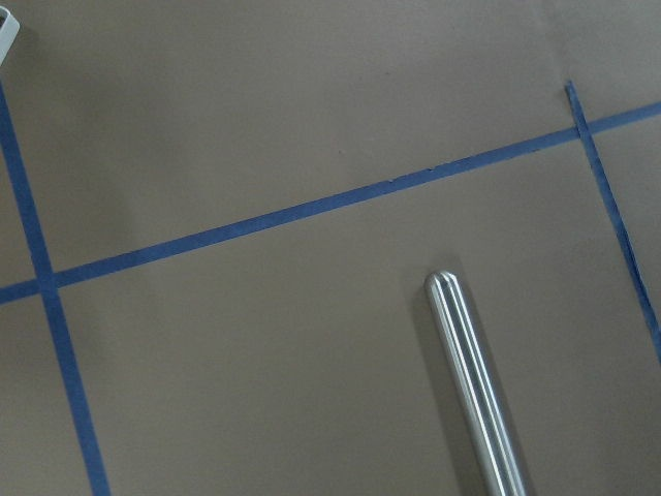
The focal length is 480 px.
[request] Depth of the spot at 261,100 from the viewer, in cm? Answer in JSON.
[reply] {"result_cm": 33.4}
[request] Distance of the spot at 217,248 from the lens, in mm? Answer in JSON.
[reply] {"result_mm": 317}
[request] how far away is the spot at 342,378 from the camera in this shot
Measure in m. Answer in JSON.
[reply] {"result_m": 0.321}
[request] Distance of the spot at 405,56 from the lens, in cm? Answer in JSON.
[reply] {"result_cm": 35.7}
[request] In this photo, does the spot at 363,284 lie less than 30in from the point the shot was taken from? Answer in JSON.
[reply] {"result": true}
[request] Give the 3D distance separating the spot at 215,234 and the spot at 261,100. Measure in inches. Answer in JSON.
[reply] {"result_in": 3.9}
